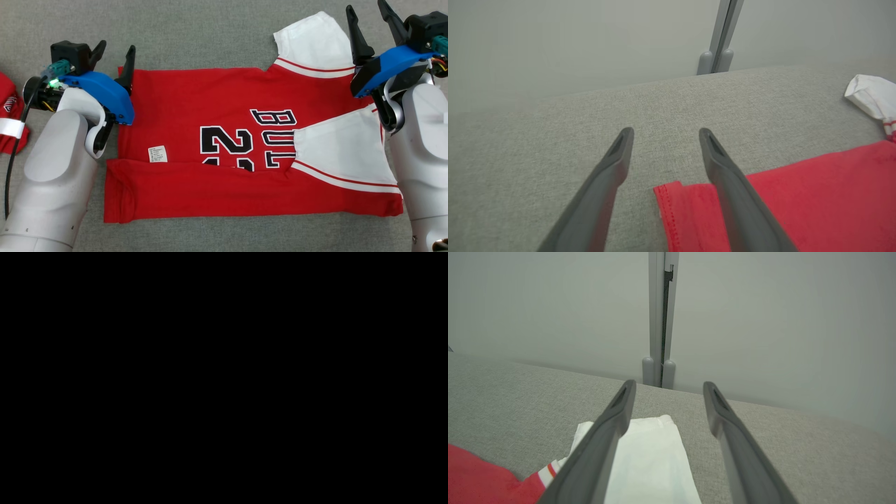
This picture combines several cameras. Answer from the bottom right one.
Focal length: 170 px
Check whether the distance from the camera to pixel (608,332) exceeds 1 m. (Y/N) N.
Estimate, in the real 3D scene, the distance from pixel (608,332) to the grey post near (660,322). Approximately 0.164 m.
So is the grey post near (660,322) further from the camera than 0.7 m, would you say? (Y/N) N.
